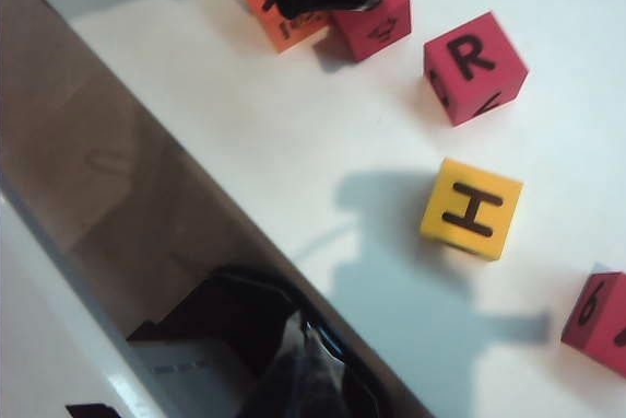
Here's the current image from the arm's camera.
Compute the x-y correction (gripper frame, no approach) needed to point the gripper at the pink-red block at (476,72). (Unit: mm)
Right: 87 mm / down: 44 mm.

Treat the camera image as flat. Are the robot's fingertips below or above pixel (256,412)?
Above.

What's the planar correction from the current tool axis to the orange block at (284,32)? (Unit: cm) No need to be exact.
Left: 5 cm / down: 4 cm.

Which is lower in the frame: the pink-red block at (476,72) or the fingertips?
The fingertips.

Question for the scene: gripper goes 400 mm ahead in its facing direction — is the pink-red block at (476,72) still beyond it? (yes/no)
No.

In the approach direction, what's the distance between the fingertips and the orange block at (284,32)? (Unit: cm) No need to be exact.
32 cm.

